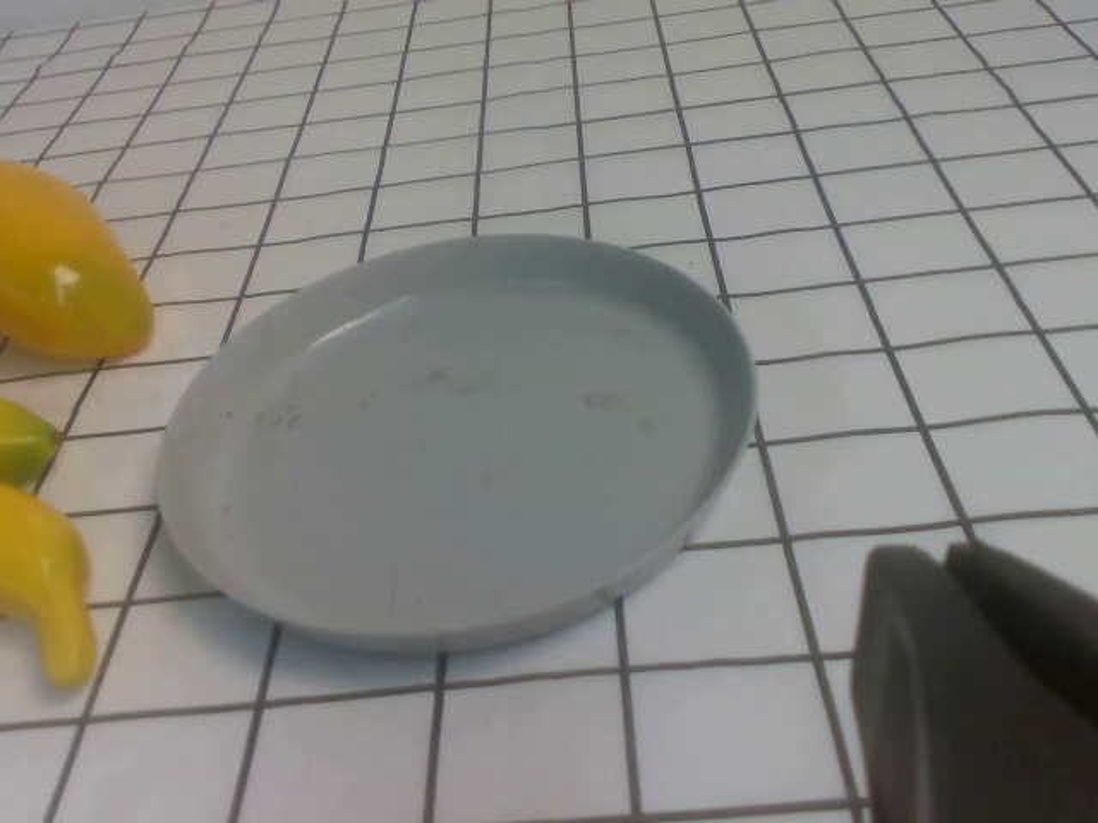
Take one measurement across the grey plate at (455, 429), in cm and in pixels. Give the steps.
Actual span ≈ 19.8 cm
Opposite edges: (164, 519), (753, 372)
Span in pixels = √((753 − 164)² + (519 − 372)²) = 607 px
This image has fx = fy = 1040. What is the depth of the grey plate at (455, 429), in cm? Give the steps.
Depth = focal length × actual span / span in pixels = 1040 × 19.8 / 607 = 33.9 cm
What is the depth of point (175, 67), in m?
0.694
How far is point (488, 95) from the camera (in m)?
0.603
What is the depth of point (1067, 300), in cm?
38.9
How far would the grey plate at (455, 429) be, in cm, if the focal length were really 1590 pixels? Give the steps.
Depth = focal length × actual span / span in pixels = 1590 × 19.8 / 607 = 51.9 cm
